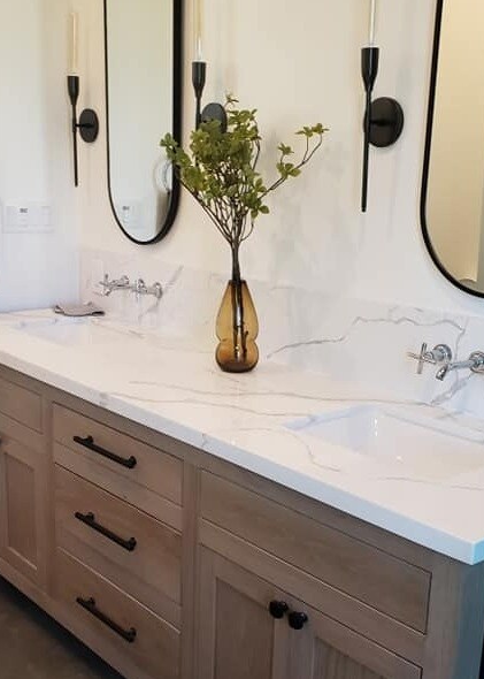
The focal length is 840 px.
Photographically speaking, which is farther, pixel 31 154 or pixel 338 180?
pixel 31 154

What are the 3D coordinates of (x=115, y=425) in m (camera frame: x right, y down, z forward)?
(-0.31, 0.21, 2.09)

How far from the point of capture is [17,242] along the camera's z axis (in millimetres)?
3074

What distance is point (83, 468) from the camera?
2249mm

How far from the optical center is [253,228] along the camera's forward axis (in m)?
2.46

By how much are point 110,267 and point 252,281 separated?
2.57ft

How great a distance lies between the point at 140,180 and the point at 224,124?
518 millimetres

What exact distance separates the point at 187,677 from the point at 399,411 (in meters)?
0.81

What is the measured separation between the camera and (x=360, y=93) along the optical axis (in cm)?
213

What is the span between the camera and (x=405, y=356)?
2089 mm

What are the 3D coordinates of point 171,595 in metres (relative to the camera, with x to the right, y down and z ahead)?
(-0.17, 0.61, 1.97)

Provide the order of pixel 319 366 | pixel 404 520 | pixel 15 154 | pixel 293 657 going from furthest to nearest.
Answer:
pixel 15 154
pixel 319 366
pixel 293 657
pixel 404 520

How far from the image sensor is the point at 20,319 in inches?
116

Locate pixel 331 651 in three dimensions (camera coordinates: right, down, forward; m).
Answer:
(0.17, 0.59, 1.56)

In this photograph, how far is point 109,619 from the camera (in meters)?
2.22

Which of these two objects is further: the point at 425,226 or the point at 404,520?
the point at 425,226

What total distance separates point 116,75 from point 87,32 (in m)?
0.25

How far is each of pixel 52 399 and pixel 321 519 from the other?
41.0 inches

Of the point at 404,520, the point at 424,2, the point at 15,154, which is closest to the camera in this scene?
the point at 404,520

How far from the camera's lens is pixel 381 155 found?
6.84 feet

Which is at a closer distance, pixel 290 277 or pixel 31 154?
pixel 290 277

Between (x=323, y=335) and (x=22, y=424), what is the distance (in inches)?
36.4

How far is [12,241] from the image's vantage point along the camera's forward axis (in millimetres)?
3057
